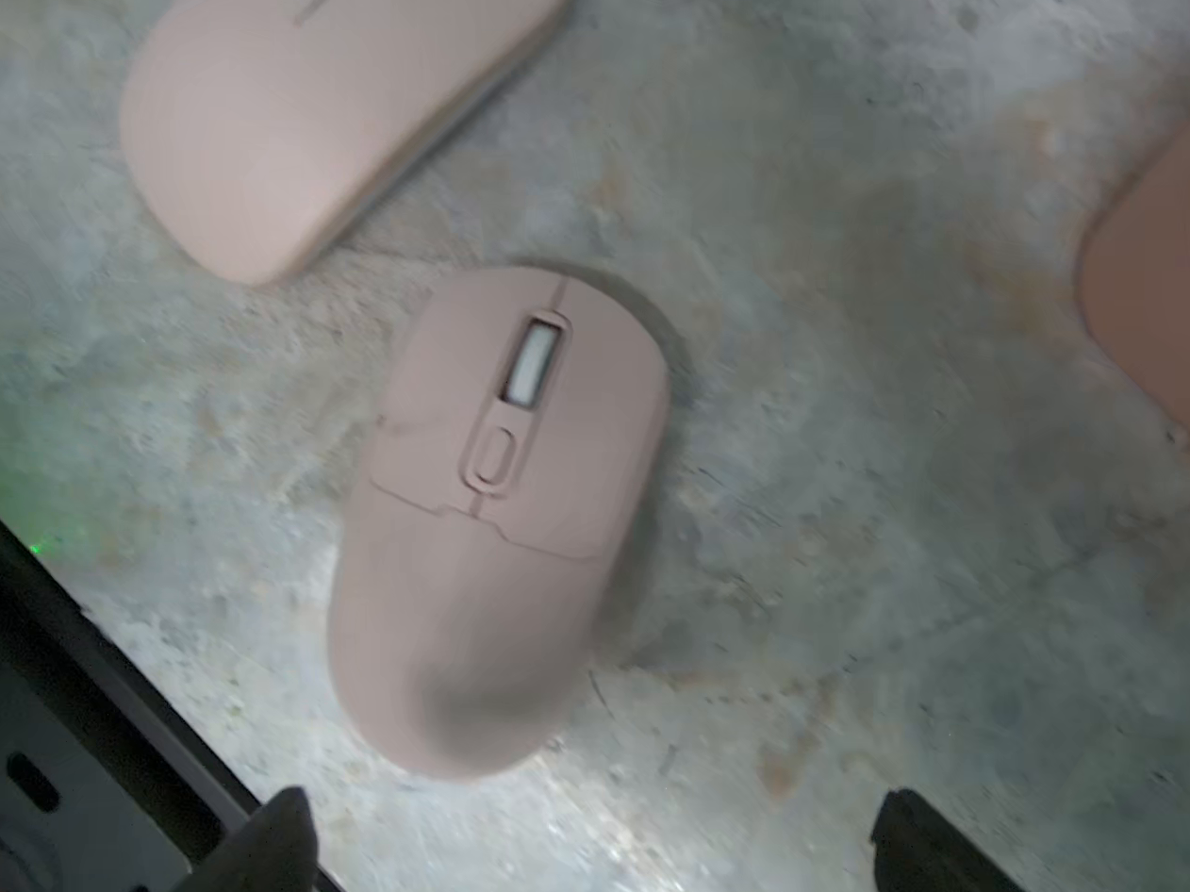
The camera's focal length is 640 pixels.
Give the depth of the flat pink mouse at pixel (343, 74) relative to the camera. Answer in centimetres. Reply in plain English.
From the lens, the flat pink mouse at pixel (343, 74) is about 13.5 cm away.
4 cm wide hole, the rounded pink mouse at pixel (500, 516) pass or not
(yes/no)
No.
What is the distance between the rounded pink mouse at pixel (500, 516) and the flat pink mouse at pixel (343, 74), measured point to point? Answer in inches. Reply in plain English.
Taking depth into account, the rounded pink mouse at pixel (500, 516) and the flat pink mouse at pixel (343, 74) are 3.7 in apart.
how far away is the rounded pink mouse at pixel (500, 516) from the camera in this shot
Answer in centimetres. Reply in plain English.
Along the camera's viewing axis, the rounded pink mouse at pixel (500, 516) is 12.3 cm out.
